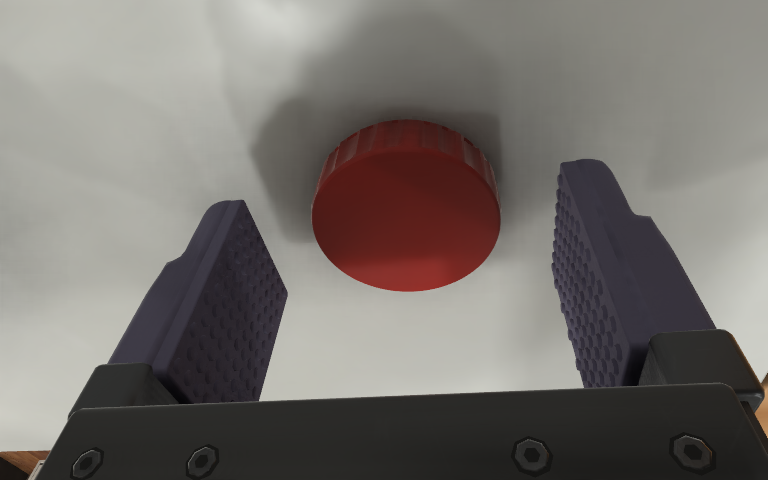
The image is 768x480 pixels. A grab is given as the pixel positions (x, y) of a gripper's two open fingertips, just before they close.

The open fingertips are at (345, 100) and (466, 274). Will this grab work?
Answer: Yes

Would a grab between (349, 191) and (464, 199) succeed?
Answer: No

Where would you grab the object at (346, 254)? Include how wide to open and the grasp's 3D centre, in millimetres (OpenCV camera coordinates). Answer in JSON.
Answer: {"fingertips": [[283, 198], [531, 208]], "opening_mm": 74, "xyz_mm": [7, -11, 144]}

